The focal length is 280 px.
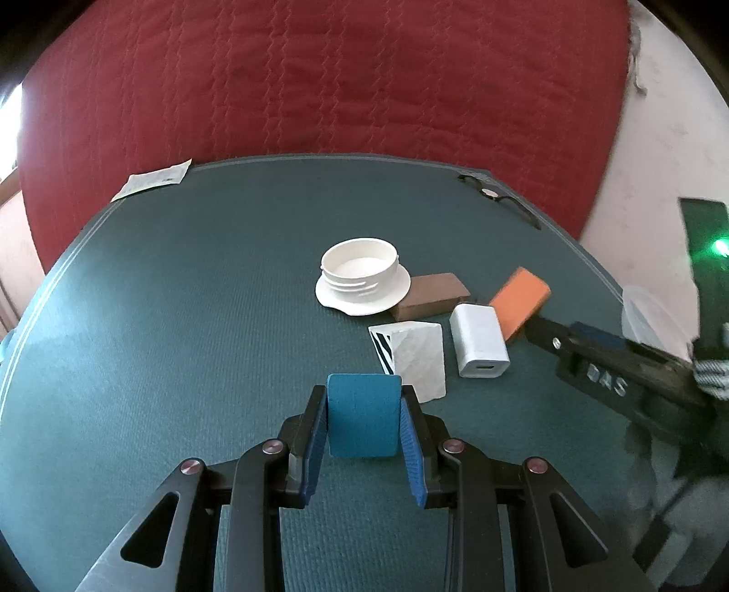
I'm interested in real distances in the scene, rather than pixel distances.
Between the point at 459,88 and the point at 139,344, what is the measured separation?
64.1 centimetres

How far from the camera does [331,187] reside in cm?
33.5

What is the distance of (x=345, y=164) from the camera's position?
41.2cm

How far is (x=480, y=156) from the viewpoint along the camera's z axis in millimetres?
517

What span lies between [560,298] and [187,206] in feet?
1.444

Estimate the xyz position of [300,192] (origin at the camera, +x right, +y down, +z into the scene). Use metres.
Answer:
(-0.082, -0.158, 0.317)

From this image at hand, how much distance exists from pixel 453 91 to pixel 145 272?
1.948 ft

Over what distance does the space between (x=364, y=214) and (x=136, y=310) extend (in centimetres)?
24.0

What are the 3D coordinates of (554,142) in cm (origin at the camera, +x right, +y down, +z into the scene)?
(48.8, -46.1, 50.0)

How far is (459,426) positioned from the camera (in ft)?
0.452

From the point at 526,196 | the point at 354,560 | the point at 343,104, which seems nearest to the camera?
the point at 354,560

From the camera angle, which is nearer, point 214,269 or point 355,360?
point 355,360

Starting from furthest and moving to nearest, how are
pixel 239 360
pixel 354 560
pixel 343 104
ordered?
pixel 343 104
pixel 239 360
pixel 354 560

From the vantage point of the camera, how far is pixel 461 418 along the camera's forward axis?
0.141 m

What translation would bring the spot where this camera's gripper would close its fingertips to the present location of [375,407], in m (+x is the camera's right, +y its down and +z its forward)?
(0.004, 0.001, -0.020)

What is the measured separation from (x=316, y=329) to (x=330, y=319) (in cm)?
1.2

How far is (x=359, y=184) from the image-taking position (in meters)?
0.354

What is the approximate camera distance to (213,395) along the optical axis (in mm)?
131

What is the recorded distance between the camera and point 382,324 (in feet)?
0.595

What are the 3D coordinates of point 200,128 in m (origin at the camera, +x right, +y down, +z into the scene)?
(-0.300, -0.347, 0.355)

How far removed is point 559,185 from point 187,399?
908 millimetres

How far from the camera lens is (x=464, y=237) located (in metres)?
0.286

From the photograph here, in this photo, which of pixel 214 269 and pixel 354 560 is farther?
pixel 214 269

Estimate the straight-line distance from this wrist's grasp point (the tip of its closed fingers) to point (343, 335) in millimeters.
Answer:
51

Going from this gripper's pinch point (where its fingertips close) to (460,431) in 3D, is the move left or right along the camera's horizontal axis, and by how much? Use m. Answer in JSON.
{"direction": "right", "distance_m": 0.050}

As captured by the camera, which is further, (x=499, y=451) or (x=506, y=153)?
(x=506, y=153)

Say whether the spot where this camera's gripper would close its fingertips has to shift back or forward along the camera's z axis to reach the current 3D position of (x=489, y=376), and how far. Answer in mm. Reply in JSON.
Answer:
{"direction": "forward", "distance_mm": 29}
